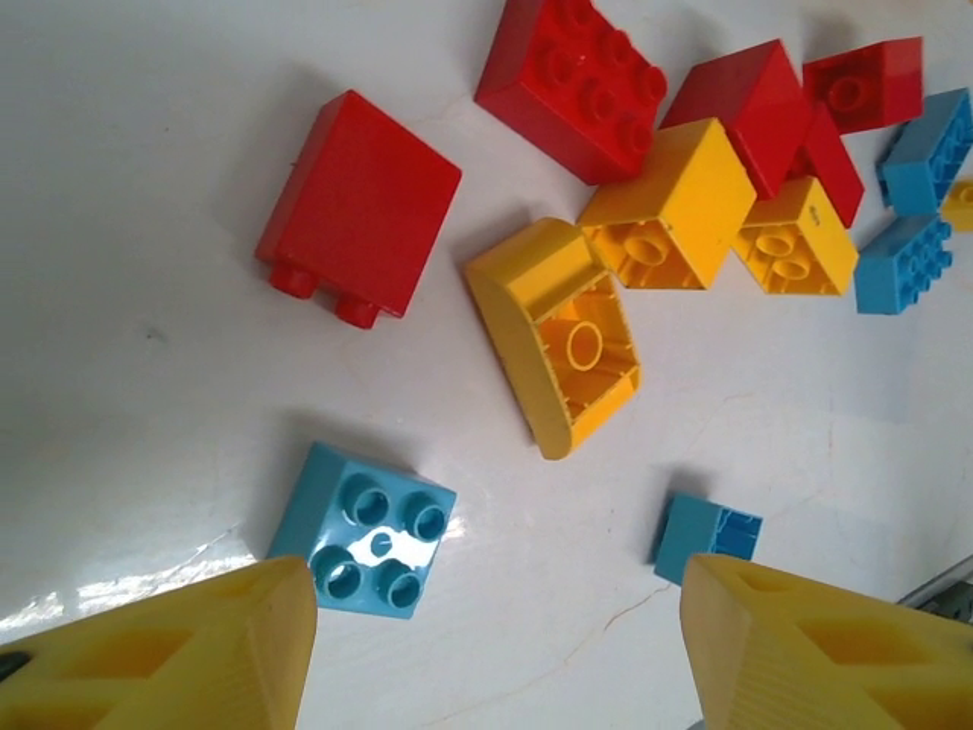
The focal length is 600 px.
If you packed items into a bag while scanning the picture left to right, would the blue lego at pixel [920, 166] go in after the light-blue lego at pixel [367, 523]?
Yes.

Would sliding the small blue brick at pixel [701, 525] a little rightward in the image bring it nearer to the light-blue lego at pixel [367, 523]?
No.

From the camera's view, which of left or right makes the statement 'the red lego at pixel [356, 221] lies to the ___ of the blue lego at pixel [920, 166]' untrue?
Right.

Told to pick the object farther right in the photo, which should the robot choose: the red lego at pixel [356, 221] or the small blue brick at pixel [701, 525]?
The small blue brick.

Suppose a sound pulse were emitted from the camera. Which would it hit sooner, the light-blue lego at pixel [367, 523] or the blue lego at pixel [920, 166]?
The light-blue lego.

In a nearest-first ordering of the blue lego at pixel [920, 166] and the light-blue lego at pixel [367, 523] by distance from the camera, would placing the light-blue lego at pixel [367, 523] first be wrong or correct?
Correct.

